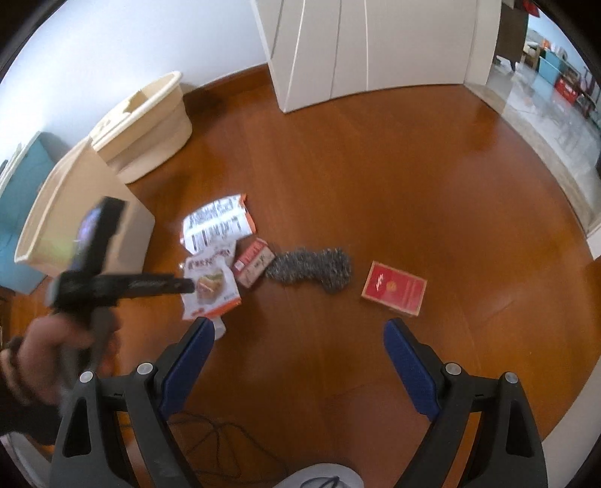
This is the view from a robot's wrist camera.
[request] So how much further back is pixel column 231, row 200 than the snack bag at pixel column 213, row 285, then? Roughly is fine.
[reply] 10 centimetres
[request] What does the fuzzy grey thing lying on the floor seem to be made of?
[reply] Thin metal wire
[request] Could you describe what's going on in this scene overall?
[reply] A few small items, including packets, boxes and a fuzzy grey clump, lie on a shiny brown floor. Pale tubs or bins stand by the wall on the left, and a hand there holds a dark device. A gripper's two fingers reach in from the bottom.
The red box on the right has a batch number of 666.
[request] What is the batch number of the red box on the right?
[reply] 666
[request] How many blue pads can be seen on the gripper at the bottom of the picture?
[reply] There are two blue pads on the gripper.
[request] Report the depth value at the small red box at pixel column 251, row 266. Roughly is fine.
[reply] 32 centimetres
